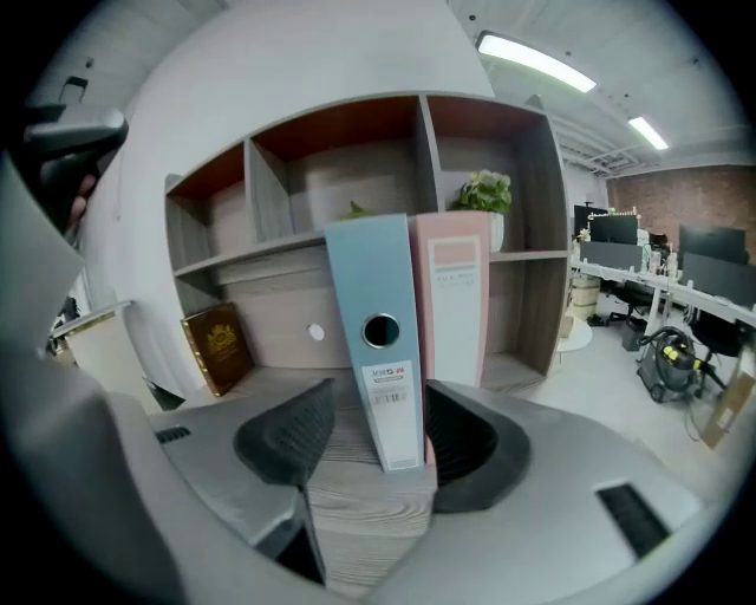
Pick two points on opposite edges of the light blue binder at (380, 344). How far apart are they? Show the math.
True size ≈ 5.5 cm
Edges: (349, 348), (417, 340)
Size in the image = √((417 − 349)² + (348 − 340)²) = 68 px
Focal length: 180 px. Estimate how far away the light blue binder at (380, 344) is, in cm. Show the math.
Depth = focal length × true size ÷ size in the image = 180 × 5.5 ÷ 68 = 14.6 cm
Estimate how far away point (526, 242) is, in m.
0.342
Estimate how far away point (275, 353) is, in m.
0.484
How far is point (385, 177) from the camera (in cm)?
34.4
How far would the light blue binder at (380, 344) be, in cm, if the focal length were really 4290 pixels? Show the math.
Depth = focal length × true size ÷ size in the image = 4290 × 5.5 ÷ 68 = 347.0 cm
